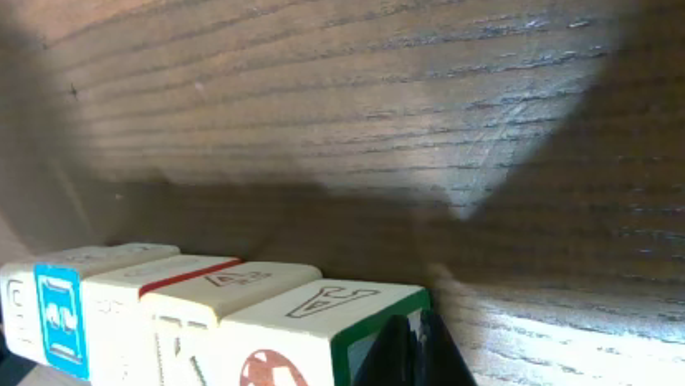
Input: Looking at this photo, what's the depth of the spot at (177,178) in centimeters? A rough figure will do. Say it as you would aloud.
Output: fifteen centimetres
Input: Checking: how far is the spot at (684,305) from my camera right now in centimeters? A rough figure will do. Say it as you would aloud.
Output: eight centimetres
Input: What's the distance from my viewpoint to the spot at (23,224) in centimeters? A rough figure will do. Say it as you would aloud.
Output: twenty-five centimetres
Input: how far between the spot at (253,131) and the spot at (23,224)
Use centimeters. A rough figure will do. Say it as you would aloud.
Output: eighteen centimetres
